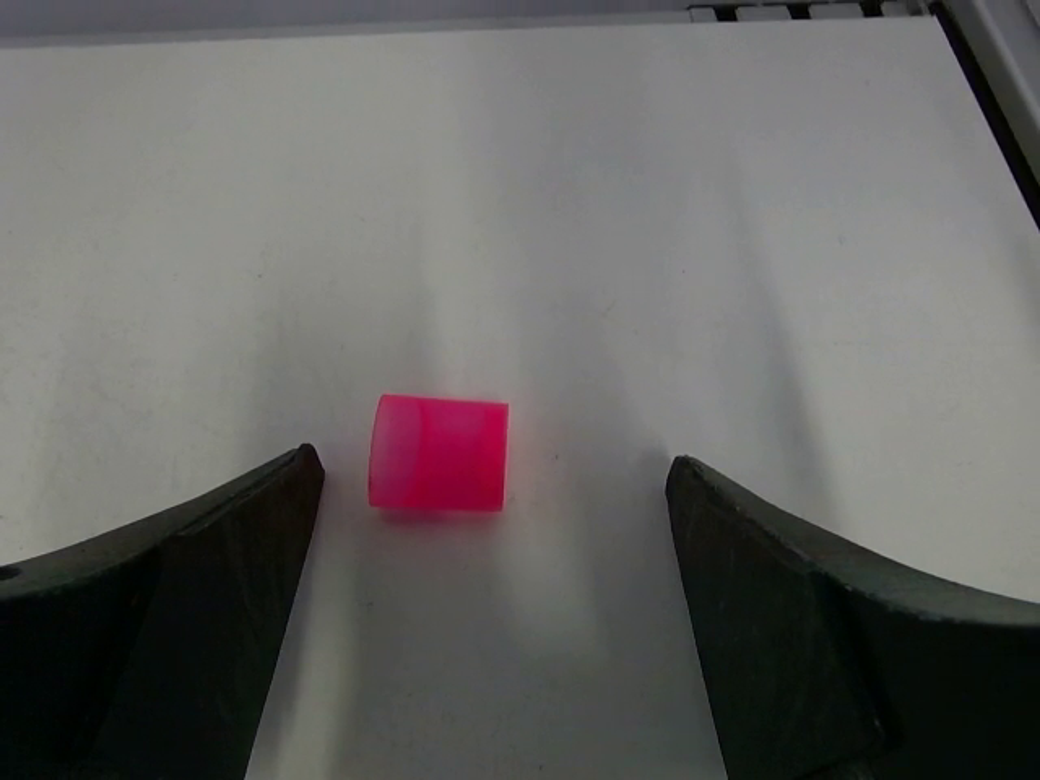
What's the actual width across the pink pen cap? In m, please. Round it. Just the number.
0.03

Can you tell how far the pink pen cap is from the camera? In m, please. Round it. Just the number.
0.15

